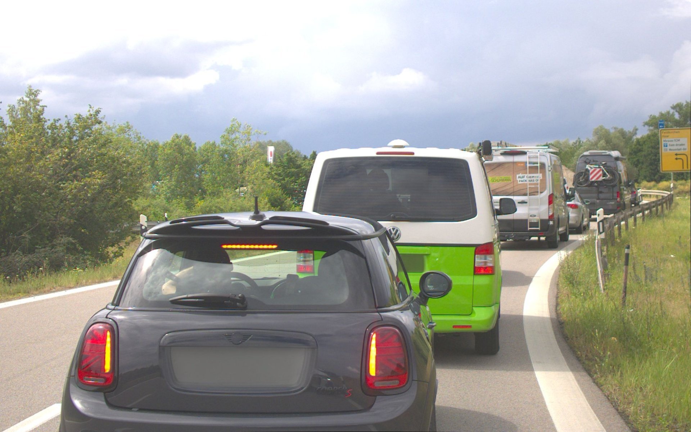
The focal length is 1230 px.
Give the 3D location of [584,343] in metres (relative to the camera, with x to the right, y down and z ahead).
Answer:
(2.48, 1.35, 12.64)

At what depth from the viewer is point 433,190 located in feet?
35.9

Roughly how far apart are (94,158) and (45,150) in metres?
1.30

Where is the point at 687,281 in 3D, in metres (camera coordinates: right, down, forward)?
(5.66, 1.14, 20.28)

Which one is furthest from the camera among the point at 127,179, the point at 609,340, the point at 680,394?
the point at 127,179

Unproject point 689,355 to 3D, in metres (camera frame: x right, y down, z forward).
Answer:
(3.20, 1.32, 11.40)

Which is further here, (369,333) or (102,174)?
(102,174)

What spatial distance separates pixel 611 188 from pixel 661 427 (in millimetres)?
42762

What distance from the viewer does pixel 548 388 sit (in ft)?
31.7

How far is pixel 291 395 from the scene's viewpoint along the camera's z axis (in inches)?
205

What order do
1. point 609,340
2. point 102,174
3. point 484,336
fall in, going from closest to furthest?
point 484,336 < point 609,340 < point 102,174

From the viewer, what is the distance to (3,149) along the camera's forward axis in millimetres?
28889

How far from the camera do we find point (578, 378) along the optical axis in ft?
33.7

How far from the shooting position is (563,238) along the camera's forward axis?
101ft

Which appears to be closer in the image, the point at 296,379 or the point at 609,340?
the point at 296,379

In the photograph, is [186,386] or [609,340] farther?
[609,340]

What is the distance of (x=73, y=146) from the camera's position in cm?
3263

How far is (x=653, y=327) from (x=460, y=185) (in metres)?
3.35

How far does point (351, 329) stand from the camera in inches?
208

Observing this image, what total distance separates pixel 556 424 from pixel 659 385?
1.81 meters

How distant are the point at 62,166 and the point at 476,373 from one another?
846 inches

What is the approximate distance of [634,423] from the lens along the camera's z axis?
332 inches

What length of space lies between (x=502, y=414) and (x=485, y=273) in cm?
236
